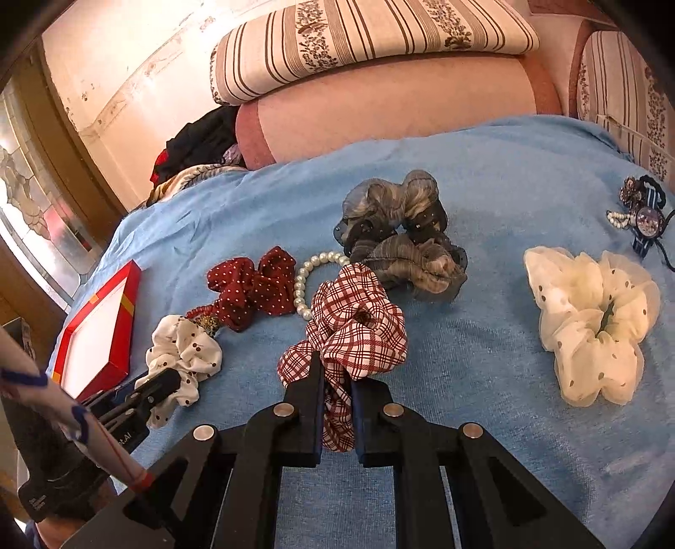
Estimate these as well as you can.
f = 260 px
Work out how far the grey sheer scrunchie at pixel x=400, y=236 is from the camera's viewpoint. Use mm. about 157 mm
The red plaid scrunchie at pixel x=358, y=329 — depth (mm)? about 107 mm
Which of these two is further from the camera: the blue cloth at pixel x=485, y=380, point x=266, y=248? point x=266, y=248
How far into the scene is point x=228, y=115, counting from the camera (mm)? about 566 mm
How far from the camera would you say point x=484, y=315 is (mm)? about 158 mm
